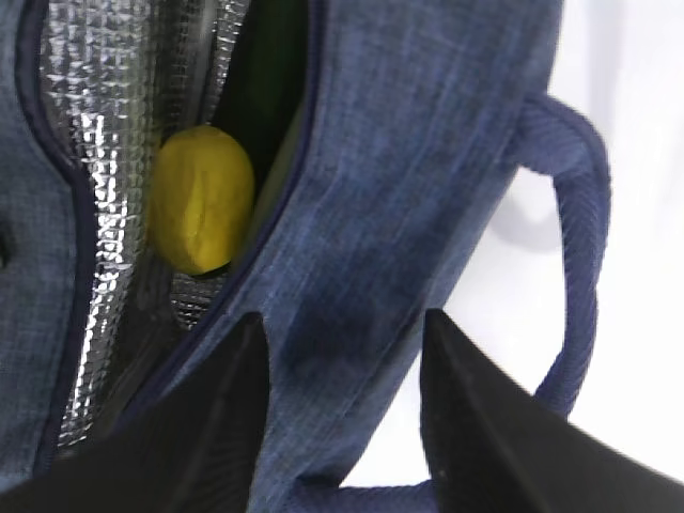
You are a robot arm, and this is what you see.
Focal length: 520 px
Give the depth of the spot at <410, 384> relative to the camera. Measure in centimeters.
30.9 centimeters

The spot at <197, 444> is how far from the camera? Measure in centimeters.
7.0 centimeters

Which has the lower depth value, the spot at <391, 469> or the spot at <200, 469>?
the spot at <200, 469>

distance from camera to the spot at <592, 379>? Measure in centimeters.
26.7 centimeters

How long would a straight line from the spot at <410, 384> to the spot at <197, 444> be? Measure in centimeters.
25.3 centimeters

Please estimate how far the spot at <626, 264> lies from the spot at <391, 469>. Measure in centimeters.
18.1 centimeters

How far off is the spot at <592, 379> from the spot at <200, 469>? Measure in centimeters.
25.0 centimeters

